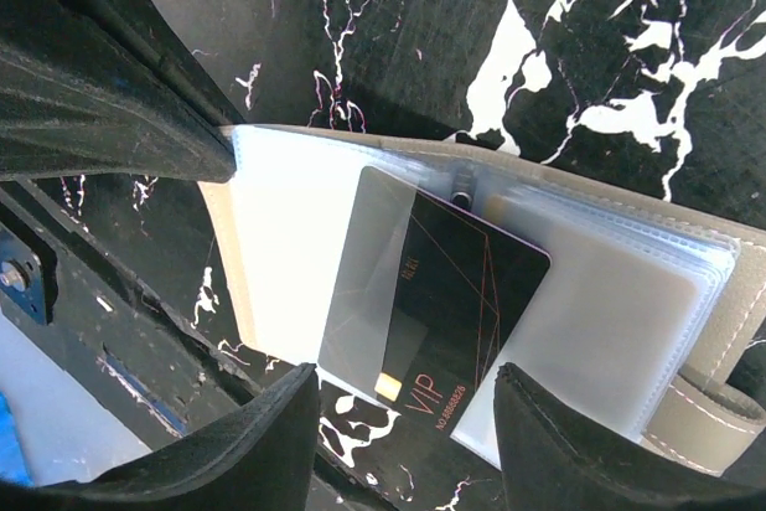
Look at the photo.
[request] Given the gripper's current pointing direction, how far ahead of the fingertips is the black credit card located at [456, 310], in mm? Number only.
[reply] 15
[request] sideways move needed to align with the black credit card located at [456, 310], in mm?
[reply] 15 right
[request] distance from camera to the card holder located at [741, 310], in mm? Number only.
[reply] 124
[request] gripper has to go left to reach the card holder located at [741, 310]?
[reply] no
